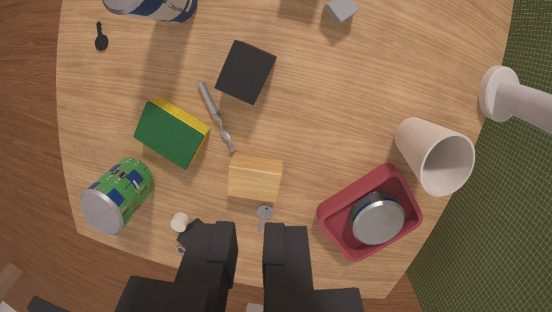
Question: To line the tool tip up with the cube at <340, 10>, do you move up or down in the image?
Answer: Nudge it up.

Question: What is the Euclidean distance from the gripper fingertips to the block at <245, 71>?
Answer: 21.1 cm in a straight line.

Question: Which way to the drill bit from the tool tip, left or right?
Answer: Left.

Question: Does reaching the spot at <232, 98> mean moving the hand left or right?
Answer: Left!

